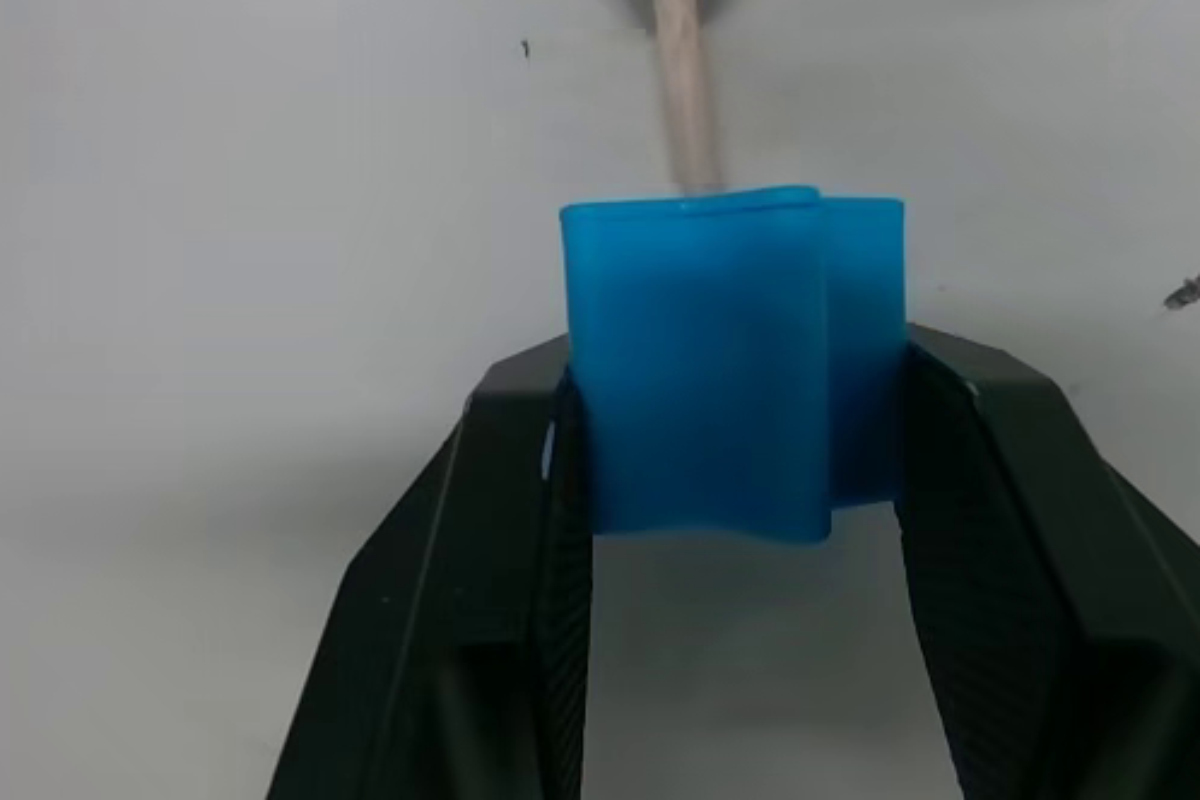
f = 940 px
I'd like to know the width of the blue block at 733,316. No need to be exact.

3 cm

